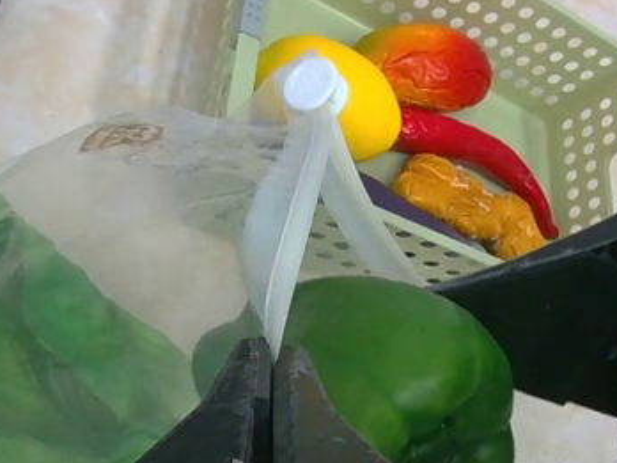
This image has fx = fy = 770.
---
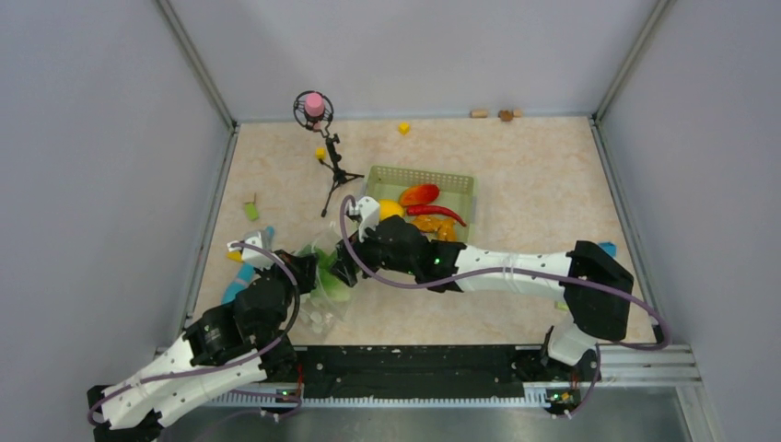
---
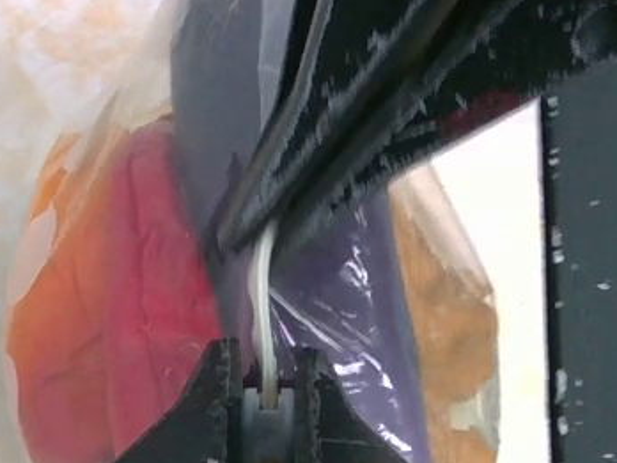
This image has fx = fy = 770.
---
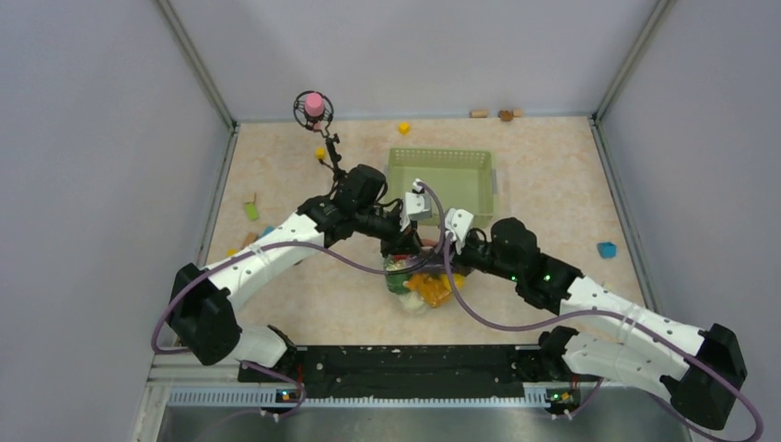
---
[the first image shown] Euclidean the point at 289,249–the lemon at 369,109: 0.268 metres.
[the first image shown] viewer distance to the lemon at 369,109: 0.408 metres.
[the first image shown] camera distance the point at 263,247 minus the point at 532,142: -0.421 metres.
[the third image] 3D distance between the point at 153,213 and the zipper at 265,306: 0.038 metres.
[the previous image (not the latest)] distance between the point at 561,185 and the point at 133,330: 0.267 metres.
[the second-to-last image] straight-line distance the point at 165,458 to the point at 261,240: 0.055 metres.
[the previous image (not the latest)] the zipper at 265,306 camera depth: 0.136 metres.
